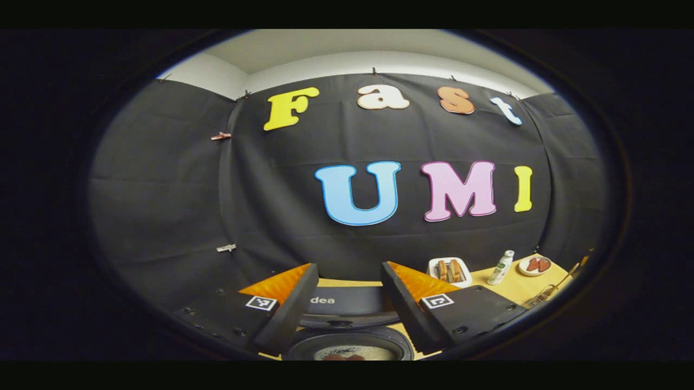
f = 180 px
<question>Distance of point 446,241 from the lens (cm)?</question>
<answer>64.0 centimeters</answer>
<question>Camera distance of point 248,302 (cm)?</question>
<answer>6.4 centimeters</answer>
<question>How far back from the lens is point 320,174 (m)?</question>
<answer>0.731 meters</answer>
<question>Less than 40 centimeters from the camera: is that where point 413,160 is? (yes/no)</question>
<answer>no</answer>
